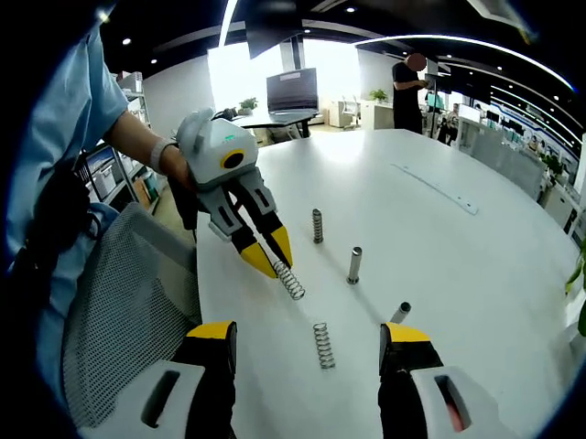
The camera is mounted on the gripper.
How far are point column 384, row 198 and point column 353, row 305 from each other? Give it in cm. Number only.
26.4
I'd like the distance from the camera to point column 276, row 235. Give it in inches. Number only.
9.0
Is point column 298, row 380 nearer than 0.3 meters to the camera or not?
Yep.
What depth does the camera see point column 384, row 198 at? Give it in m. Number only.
0.392
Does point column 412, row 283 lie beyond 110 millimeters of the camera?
Yep.
